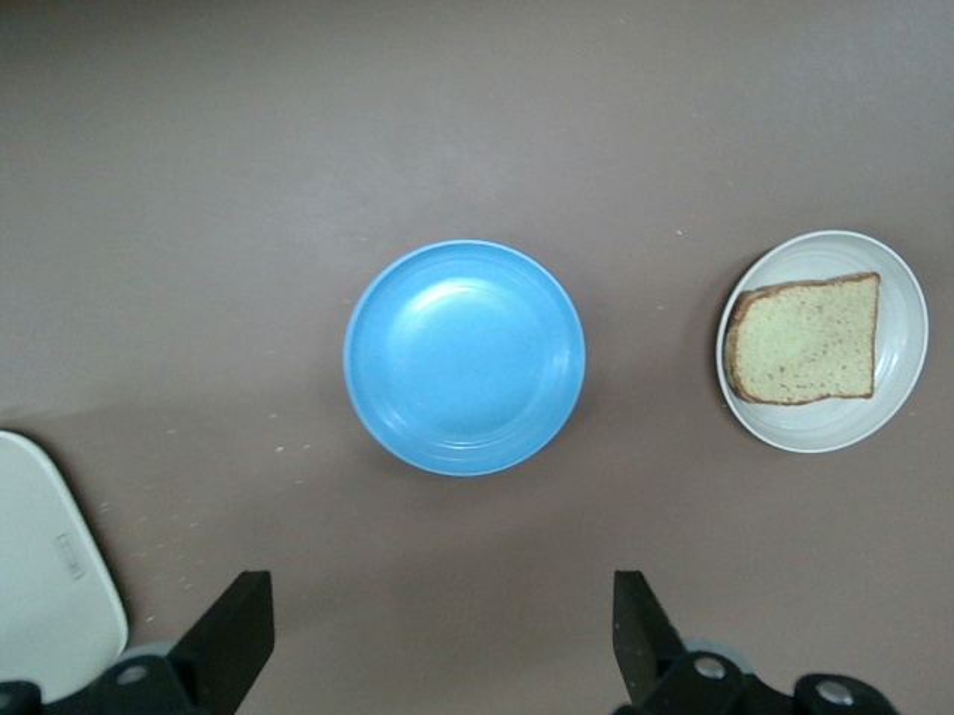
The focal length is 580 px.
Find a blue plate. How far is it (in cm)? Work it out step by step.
Position in the image: (465, 350)
Endpoints: (357, 411), (571, 304)
Apparent size = sqrt((571 - 357)**2 + (411 - 304)**2) = 239 px
Real size ~ 20.0 cm
Distance = focal length * real size / apparent size = 580 * 20.0 / 239 = 48.5 cm
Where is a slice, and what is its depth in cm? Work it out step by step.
Position in the image: (799, 338)
Endpoints: (798, 282), (811, 401)
Apparent size = sqrt((811 - 798)**2 + (401 - 282)**2) = 120 px
Real size ~ 10.7 cm
Distance = focal length * real size / apparent size = 580 * 10.7 / 120 = 51.7 cm
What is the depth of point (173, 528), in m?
0.51
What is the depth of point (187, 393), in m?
0.49
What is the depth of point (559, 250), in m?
0.50
